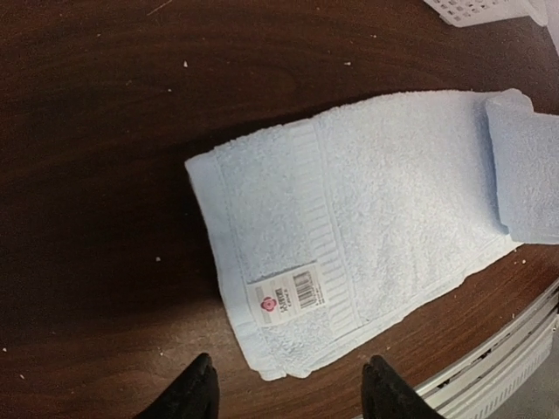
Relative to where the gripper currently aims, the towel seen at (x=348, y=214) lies 1.5 inches right and 0.4 inches up.
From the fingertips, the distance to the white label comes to 3.3 inches.
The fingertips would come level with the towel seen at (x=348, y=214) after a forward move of 4.5 inches.
